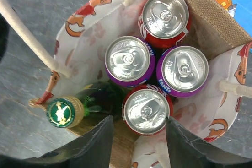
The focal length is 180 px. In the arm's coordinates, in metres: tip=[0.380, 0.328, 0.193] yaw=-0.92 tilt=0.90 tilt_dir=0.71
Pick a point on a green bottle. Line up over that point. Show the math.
Green bottle: at (63, 111)
Going straight down, the gripper lands at: (142, 117)
Gap right in the image ≈ -0.058 m
Gap up in the image ≈ 0.009 m
Image right, in the arm's axes = (cos(yaw), sin(yaw)) = (cos(-0.92), sin(-0.92)) = (0.606, -0.796)
Image up, in the arm's axes = (-sin(yaw), cos(yaw)) = (0.796, 0.606)
Move = gap right * image right + gap up * image up = -0.058 * (0.606, -0.796) + 0.009 * (0.796, 0.606) = (-0.028, 0.052) m
New position = tip + move = (0.380, 0.328) + (-0.028, 0.052) = (0.352, 0.380) m
Distance to move = sqrt((-0.028)^2 + 0.052^2) = 0.059 m
Lined up before moving (within 0.02 m)? 0.059 >= 0.02, so no
